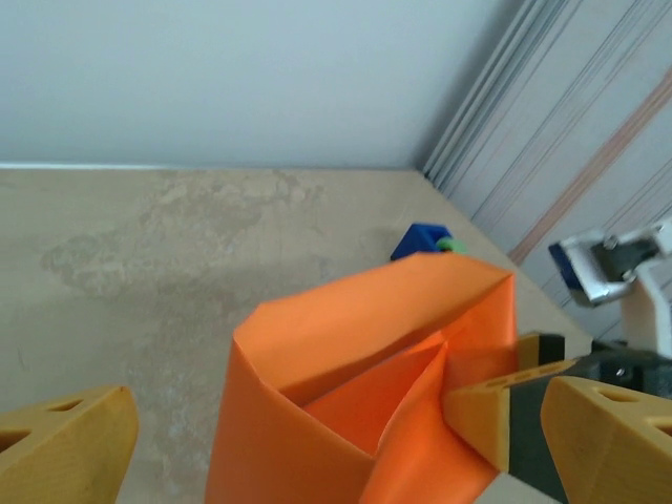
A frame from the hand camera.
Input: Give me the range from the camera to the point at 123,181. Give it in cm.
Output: 48.1 centimetres
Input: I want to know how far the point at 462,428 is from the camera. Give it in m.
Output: 0.193 metres
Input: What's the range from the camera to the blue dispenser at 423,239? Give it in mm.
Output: 515 millimetres
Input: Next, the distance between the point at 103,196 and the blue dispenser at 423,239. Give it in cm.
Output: 37.7 centimetres
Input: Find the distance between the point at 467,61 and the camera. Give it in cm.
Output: 80.3 centimetres
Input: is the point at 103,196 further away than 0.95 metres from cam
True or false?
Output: false
